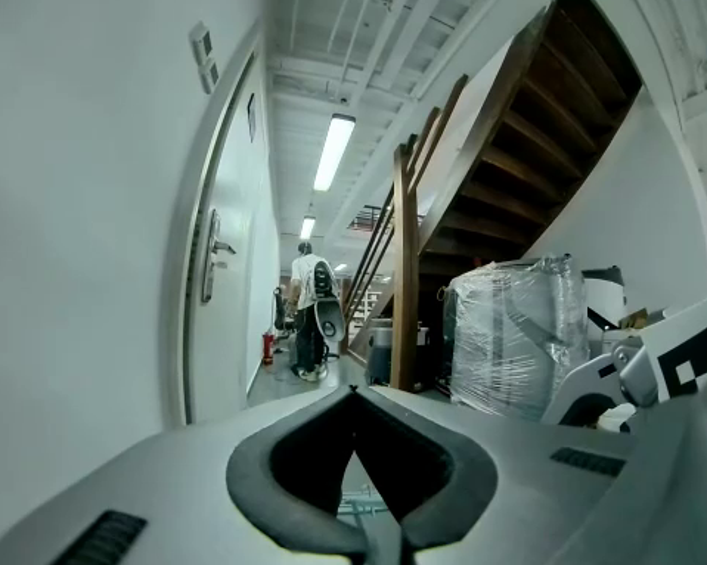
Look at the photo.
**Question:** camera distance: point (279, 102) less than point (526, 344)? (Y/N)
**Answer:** N.

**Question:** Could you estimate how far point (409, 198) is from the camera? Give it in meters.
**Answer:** Around 2.35 m.

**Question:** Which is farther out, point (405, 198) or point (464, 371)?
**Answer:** Point (405, 198).

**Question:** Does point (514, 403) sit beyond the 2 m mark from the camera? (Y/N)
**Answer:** N.

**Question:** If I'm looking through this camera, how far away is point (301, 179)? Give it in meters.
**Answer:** Around 3.14 m.

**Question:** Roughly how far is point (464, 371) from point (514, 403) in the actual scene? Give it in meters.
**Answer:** Around 0.42 m.

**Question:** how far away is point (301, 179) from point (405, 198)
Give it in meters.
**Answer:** Around 1.69 m.

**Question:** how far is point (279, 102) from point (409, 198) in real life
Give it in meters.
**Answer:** Around 1.75 m.

